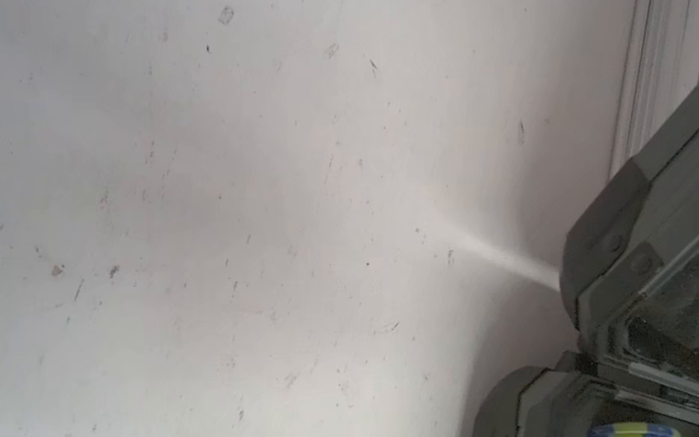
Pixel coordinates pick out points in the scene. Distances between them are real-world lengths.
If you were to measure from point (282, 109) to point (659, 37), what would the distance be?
19.8 cm

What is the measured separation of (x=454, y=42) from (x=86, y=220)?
165 mm

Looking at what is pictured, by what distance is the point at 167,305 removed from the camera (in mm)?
159

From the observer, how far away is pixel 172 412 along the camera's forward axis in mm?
156

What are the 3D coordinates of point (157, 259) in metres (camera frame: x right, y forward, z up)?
(-0.063, 0.160, -0.013)

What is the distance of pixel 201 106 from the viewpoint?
6.82 inches

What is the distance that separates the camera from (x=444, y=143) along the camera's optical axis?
0.219 meters

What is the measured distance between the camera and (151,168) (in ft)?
0.534

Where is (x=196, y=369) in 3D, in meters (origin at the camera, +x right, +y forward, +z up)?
(-0.051, 0.161, -0.048)

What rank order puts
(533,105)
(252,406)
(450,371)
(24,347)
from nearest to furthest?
(24,347) < (252,406) < (450,371) < (533,105)

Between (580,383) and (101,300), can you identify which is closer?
(101,300)

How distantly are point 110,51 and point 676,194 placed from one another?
0.176 m

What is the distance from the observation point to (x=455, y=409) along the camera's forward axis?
20.7 centimetres

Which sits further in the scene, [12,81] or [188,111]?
[188,111]

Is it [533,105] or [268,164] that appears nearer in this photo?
[268,164]

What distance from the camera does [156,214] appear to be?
0.530 feet

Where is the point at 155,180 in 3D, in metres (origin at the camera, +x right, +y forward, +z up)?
(-0.064, 0.163, 0.011)

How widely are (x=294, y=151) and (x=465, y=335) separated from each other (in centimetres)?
10.2

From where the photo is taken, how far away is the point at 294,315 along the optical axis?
179 millimetres

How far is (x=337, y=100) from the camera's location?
0.651 feet

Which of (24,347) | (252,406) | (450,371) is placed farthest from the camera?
(450,371)

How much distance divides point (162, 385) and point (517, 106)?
18.9 centimetres
